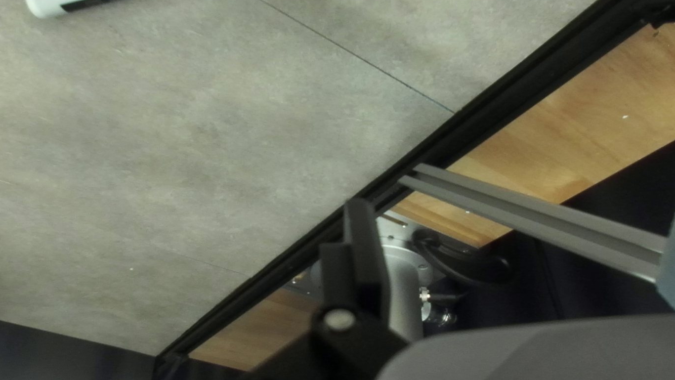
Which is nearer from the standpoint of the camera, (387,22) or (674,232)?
(674,232)

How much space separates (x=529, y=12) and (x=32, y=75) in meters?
0.32

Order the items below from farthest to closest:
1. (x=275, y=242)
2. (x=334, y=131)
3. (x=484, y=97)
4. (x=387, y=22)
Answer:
(x=275, y=242) → (x=334, y=131) → (x=484, y=97) → (x=387, y=22)

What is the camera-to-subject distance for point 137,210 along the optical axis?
48.5 cm

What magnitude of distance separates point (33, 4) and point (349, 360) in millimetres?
290

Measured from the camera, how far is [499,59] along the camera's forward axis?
0.33m

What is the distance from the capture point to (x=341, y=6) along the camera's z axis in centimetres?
30.7

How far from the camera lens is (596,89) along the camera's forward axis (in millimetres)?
359

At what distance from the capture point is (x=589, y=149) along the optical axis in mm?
411

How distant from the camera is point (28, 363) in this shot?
0.72 meters

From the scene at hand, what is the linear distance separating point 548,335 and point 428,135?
323 millimetres

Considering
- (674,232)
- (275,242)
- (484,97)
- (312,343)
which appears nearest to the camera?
(312,343)

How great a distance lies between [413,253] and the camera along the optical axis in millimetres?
525

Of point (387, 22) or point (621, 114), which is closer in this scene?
point (387, 22)

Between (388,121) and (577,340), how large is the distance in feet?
1.01

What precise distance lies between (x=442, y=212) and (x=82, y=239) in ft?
1.18

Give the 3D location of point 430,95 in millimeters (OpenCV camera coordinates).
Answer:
(62, -63, 359)

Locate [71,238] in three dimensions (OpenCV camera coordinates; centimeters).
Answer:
(-26.8, 4.9, 52.9)

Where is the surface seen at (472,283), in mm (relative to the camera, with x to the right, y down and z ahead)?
(131, 91, 516)

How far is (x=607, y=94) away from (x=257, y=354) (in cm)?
59.0

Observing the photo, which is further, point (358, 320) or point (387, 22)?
point (387, 22)

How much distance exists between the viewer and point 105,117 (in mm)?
388

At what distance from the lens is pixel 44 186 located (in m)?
0.46
